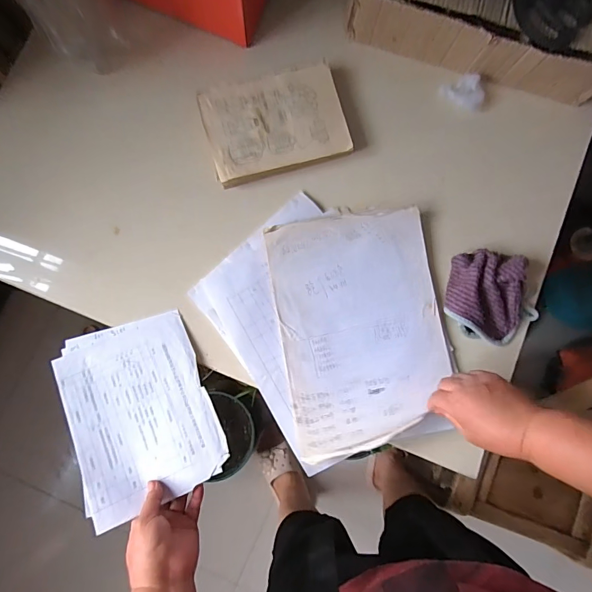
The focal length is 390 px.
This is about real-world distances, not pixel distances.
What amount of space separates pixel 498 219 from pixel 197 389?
45.8 centimetres

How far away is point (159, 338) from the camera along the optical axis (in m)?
0.50

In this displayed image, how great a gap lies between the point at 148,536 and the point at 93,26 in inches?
23.90

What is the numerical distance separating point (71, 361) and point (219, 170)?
0.31m

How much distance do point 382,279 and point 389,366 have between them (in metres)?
0.12

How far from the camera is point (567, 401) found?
2.087ft

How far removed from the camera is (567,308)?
41.07 inches

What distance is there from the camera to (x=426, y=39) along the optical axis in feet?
1.69

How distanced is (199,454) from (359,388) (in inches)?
8.35

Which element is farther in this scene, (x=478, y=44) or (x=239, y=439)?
(x=239, y=439)

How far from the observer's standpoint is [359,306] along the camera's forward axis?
0.51 m

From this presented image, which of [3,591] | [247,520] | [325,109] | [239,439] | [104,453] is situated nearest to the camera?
[104,453]

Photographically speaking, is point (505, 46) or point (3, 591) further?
point (3, 591)

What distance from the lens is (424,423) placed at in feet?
1.65

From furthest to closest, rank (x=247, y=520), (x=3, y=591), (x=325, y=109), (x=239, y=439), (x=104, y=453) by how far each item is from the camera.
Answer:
(x=3, y=591), (x=247, y=520), (x=239, y=439), (x=325, y=109), (x=104, y=453)

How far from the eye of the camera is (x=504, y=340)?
0.51 m

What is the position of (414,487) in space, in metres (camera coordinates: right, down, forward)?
(0.265, 0.428, 0.866)

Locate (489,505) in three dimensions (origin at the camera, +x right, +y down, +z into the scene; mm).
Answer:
(419, 454, 842)

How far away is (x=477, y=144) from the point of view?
1.762 ft

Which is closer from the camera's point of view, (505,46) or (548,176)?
(505,46)

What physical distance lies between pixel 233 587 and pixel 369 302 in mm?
979

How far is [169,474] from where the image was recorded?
45.8cm

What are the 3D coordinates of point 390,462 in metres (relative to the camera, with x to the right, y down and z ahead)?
(0.244, 0.428, 1.003)
